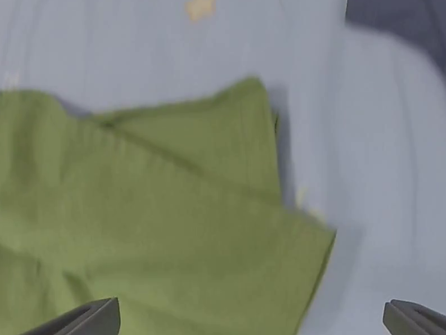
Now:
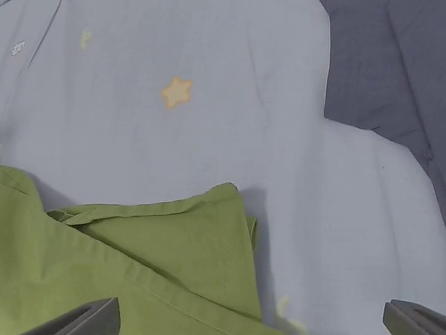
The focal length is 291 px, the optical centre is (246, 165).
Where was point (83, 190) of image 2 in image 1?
[103, 99]
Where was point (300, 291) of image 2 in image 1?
[319, 180]
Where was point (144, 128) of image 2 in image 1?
[167, 38]
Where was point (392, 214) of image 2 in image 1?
[410, 110]
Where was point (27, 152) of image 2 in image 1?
[46, 73]
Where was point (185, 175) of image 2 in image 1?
[208, 77]
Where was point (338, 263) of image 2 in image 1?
[357, 154]
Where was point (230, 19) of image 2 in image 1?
out of view
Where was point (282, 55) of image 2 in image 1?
out of view
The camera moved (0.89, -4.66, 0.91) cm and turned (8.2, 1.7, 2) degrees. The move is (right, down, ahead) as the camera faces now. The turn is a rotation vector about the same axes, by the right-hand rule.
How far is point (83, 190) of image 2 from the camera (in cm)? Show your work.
Match in image 1: (103, 99)
Lens distortion: too large to triangulate
Depth: about 26.7 cm
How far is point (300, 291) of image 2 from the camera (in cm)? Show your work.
Match in image 1: (319, 180)
Lens distortion: too large to triangulate
Depth: about 18.0 cm
